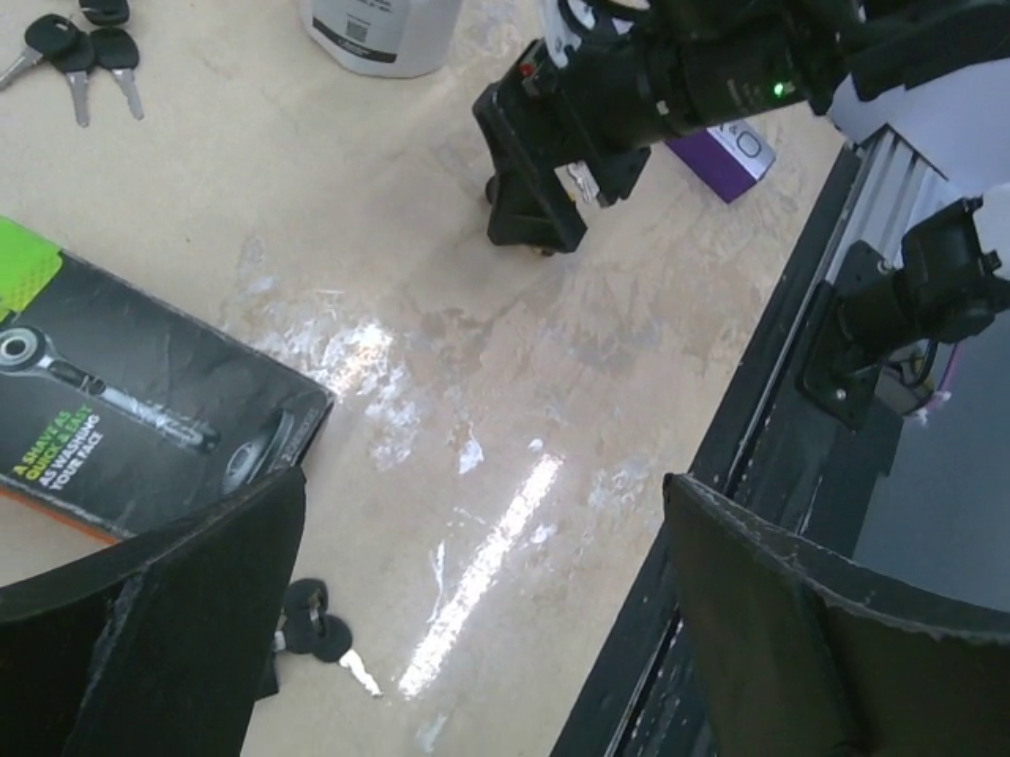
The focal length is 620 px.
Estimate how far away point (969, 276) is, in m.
0.43
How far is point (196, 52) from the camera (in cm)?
41.4
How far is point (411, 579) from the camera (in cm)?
36.0
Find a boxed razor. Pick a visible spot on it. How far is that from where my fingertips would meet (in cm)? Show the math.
Where the fingertips would meet: pixel (480, 485), depth ≈ 14.8 cm
Boxed razor: pixel (138, 413), depth ≈ 26.7 cm
Forward = object depth − fingertip depth = 26.7 − 14.8 = 11.9 cm
Right of the fingertips ≈ -15.7 cm
Down from the fingertips ≈ -1.1 cm
Straight-line distance = √(forward² + right² + down²) = √(11.9² + (-15.7)² + (-1.1)²) = 19.7 cm
